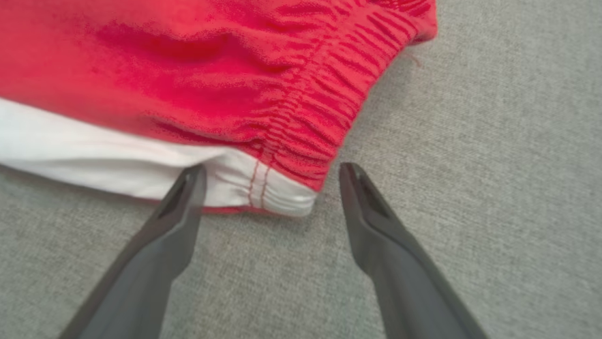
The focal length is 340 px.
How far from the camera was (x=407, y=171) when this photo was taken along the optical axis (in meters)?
0.135

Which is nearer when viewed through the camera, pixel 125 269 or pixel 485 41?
pixel 125 269

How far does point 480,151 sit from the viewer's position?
143 mm

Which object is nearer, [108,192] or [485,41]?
[108,192]

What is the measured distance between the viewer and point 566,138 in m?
0.154

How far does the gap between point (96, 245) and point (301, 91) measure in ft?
0.287

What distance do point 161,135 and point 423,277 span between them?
0.081 meters

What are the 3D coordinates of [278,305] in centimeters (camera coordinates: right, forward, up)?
(-0.7, 11.2, -4.4)

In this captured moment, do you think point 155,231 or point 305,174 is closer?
point 155,231

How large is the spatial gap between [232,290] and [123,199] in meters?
0.051

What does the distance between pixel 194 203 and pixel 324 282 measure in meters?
0.053

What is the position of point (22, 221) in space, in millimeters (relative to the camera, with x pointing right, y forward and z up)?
(-100, 110, -19)

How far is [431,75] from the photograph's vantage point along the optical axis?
0.156 meters

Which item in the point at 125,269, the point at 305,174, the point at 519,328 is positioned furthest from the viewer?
the point at 519,328

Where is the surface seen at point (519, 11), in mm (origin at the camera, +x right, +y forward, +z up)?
(117, 188, 85)

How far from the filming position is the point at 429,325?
0.217 feet

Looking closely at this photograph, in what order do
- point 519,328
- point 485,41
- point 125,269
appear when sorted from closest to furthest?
point 125,269
point 519,328
point 485,41

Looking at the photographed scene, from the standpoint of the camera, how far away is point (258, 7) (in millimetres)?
96

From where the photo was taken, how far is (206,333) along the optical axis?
10.7 centimetres

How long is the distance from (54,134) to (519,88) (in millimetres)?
191

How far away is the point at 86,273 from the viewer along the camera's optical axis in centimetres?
10.8

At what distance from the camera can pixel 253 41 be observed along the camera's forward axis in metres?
0.093

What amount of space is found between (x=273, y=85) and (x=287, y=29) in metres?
0.018
